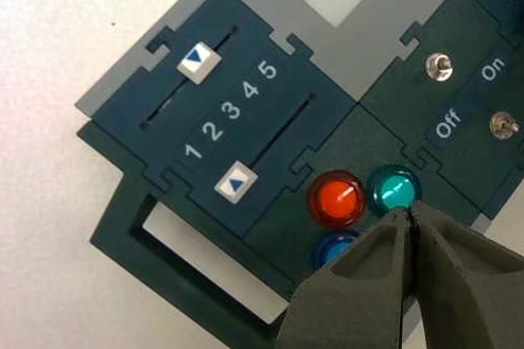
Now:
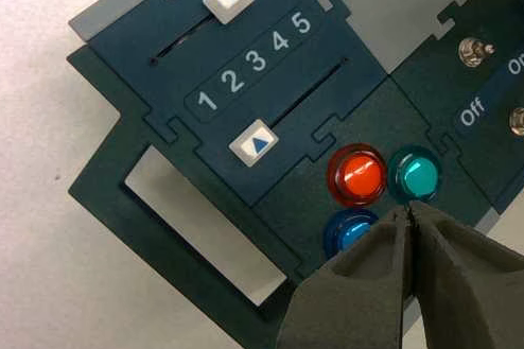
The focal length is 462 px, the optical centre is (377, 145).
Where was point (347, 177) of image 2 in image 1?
[327, 202]
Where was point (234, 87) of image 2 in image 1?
[215, 136]
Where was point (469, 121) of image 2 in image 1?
[445, 133]
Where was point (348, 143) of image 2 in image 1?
[324, 171]
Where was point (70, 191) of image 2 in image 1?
[92, 242]
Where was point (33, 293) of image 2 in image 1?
[97, 323]
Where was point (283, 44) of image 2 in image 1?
[253, 91]
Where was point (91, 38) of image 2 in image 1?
[94, 114]
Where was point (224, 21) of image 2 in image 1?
[197, 82]
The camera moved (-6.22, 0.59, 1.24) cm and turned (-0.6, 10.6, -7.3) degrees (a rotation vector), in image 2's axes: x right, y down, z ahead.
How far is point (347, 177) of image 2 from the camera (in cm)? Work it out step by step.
Same point in image 1: (327, 202)
Lens distortion: small
With the camera's turn undone = (327, 202) rotated by (0.6, -10.6, 7.3) degrees = (231, 187)
Shift in x = 231 − 347 = -116 px
Pixels from centre = 231 − 377 = -146 px
Depth = (focal length × move right − pixels from centre × move ahead) / shift = (462 × (-6.22) − (-146) × 1.24) / (-116) = (-2873.64 − (-181.04)) / (-116) = -2692.6 / (-116) = 23.2 cm
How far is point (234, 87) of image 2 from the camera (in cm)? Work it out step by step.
Same point in image 1: (215, 136)
Lens distortion: small
With the camera's turn undone = (215, 136) rotated by (0.6, -10.6, 7.3) degrees = (114, 102)
Shift in x = 114 − 234 = -120 px
Pixels from centre = 114 − 377 = -263 px
Depth = (focal length × move right − pixels from centre × move ahead) / shift = (462 × (-6.22) − (-263) × 1.24) / (-120) = (-2873.64 − (-326.12)) / (-120) = -2547.52 / (-120) = 21.2 cm
